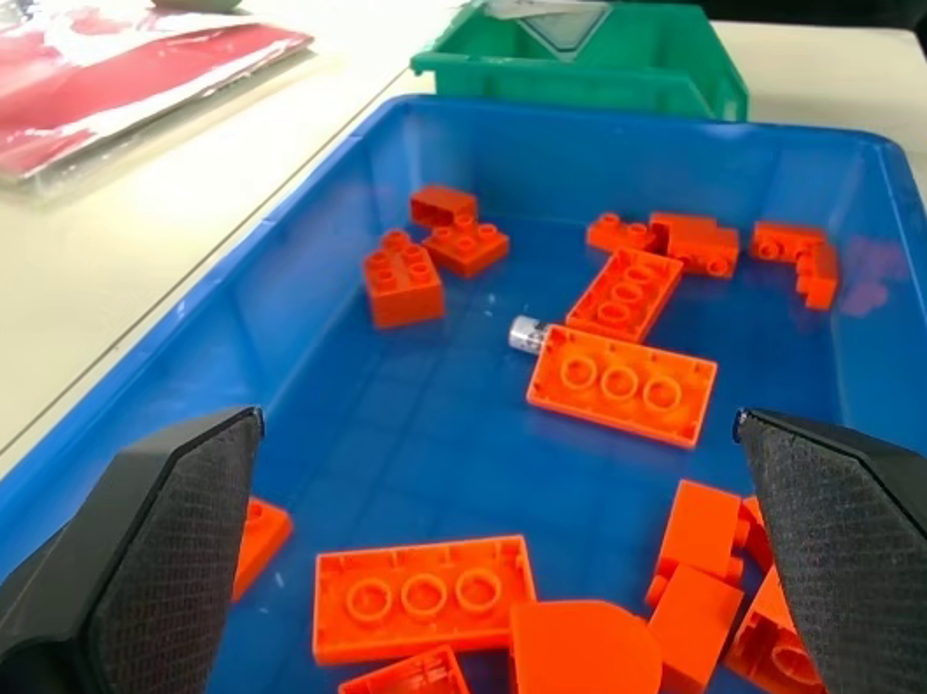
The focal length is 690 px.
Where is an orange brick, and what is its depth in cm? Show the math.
Position in the image: (621, 384)
Opposite edges: (536, 364), (706, 406)
Size in the image = √((706 - 536)² + (406 - 364)²) = 175 px
Real size ≈ 5.9 cm
Distance from the camera = focal length · real size / size in the image = 690 · 5.9 / 175 = 23.3 cm
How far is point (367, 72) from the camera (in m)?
0.560
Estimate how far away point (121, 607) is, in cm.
6.1
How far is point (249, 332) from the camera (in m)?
0.240
